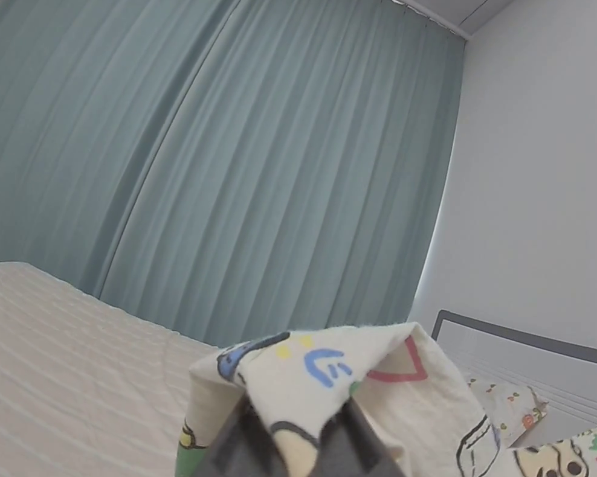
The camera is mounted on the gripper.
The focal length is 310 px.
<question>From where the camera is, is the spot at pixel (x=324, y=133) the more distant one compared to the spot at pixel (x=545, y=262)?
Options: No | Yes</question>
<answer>Yes</answer>
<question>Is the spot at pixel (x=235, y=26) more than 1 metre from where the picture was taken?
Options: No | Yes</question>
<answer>Yes</answer>
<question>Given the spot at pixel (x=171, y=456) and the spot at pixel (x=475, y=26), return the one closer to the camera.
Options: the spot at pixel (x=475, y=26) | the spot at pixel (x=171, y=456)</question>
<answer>the spot at pixel (x=171, y=456)</answer>
